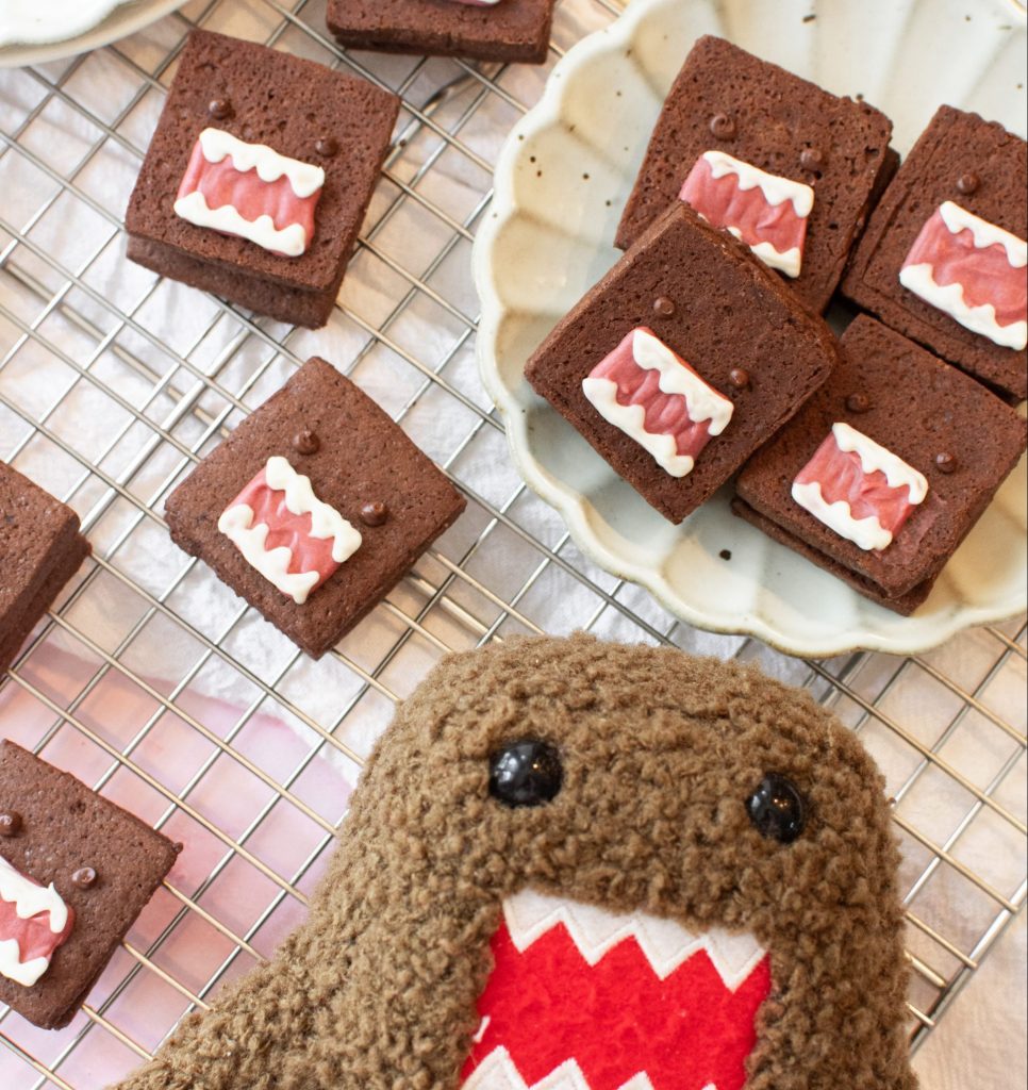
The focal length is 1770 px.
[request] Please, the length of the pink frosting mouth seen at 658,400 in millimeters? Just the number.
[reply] 28
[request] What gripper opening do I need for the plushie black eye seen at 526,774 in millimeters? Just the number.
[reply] 13
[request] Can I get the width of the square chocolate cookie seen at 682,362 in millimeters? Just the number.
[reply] 49
